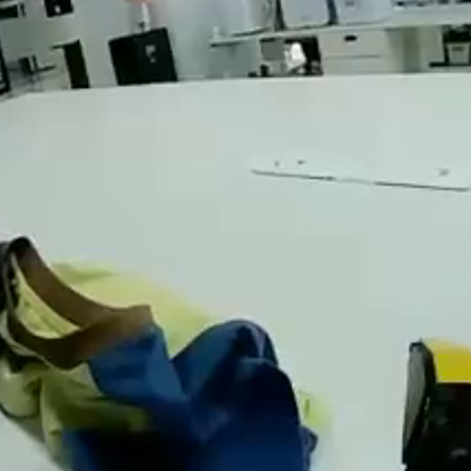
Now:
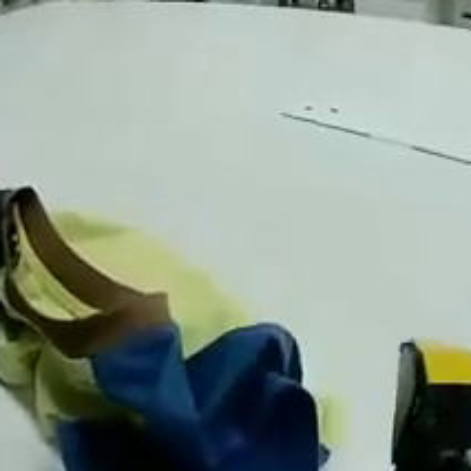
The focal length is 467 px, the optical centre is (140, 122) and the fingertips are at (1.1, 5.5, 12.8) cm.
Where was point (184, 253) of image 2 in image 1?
[168, 286]
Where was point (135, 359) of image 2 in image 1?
[123, 357]
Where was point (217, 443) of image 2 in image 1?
[205, 421]
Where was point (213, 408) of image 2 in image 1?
[197, 389]
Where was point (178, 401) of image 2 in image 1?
[166, 387]
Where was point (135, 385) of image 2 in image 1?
[126, 379]
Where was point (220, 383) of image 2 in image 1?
[202, 369]
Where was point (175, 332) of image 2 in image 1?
[158, 333]
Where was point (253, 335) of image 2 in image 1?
[228, 328]
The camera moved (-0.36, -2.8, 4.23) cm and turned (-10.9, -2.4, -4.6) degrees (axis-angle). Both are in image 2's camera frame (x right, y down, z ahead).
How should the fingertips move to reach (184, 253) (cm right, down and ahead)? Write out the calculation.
Same point in image 1: (168, 286)
Lens distortion: too large to triangulate
Estimated depth ≈ 35.4 cm
Right of the camera ≈ 3.5 cm
Down from the camera ≈ 10.2 cm
From the fingertips = (right, down, depth) - fingertips = (3.5, 10.2, 35.4) - (1.1, 5.5, 12.8) = (2.4, 4.7, 22.6) cm
If I closed now, would that point be between the fingertips? no
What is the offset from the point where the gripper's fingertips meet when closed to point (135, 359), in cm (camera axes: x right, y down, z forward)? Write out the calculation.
Same point in image 1: (123, 357)
Lens distortion: large, but it has little effect on this depth
With the camera's turn undone = (123, 357) rotated by (10.9, 2.4, 4.6) degrees = (129, 253)
Parallax in y = 253 - 359 = -106 px
Pixels from centre = 253 - 122 = 131 px
Depth = (focal length · move down - pixels from centre · move ahead) / parallax = (467 · (-2.8) - 131 · 4.23) / (-106) = (-1307.6 - 554.13) / (-106) = -1861.73 / (-106) = 17.6 cm
Right of the camera ≈ -0.2 cm
Down from the camera ≈ 9.9 cm
From the fingertips = (right, down, depth) - fingertips = (-0.2, 9.9, 17.6) - (1.1, 5.5, 12.8) = (-1.3, 4.4, 4.8) cm
If I closed now, would that point be between the fingertips? no
